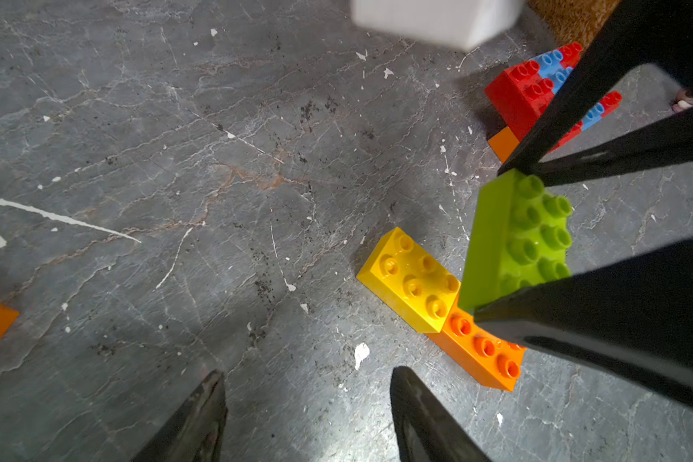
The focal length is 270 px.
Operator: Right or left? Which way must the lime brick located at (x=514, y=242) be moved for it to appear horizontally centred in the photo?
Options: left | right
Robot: left
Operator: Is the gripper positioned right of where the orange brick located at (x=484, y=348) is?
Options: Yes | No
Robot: No
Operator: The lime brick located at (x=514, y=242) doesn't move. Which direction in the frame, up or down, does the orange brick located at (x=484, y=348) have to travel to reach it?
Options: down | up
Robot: up
